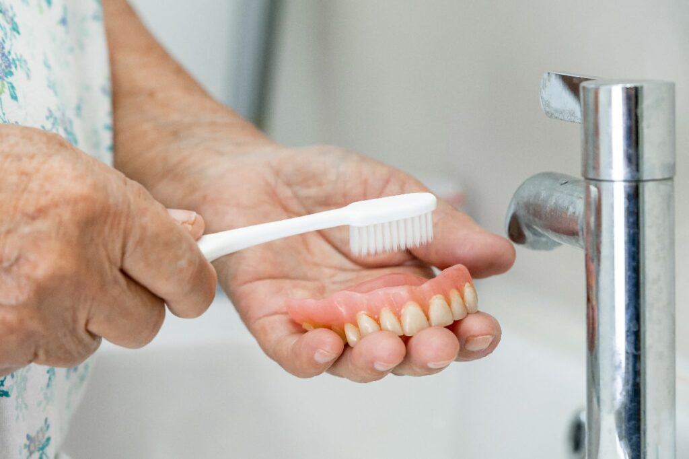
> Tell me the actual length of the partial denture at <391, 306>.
~6.5 centimetres
